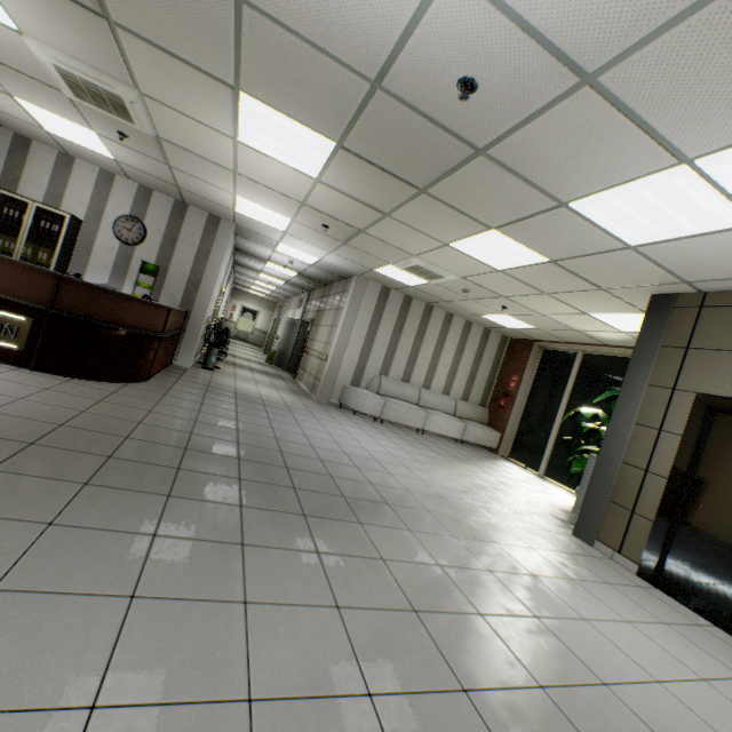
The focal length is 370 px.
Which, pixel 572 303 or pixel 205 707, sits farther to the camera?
pixel 572 303

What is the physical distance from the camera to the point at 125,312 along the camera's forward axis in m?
4.79

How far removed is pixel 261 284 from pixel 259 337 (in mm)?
8900

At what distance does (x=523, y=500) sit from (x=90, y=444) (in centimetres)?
568

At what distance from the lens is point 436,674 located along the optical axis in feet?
5.75

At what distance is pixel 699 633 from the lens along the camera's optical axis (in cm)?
310

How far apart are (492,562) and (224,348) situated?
8.88 meters

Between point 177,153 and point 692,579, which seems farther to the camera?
point 177,153

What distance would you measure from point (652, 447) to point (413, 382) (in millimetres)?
6041

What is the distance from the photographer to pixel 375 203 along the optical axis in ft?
15.4

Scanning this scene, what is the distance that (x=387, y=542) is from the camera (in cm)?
292

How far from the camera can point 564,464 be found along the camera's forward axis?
327 inches

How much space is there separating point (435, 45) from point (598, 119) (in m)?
1.16

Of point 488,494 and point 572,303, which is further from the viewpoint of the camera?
point 572,303

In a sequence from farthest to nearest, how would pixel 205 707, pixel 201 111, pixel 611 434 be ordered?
pixel 611 434 → pixel 201 111 → pixel 205 707

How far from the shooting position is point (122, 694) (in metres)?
1.24

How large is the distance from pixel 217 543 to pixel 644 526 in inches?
177

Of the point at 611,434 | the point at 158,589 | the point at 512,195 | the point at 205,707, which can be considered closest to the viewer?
the point at 205,707

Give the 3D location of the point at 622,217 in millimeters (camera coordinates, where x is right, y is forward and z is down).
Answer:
(2346, 3344, -1353)

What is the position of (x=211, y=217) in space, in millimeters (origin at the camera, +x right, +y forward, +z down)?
(-3297, 7785, -3151)

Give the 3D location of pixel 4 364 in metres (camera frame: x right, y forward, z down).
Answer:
(-4.21, 4.25, -0.02)

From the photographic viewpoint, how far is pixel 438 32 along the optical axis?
7.05 ft

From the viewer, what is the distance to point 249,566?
2096 millimetres
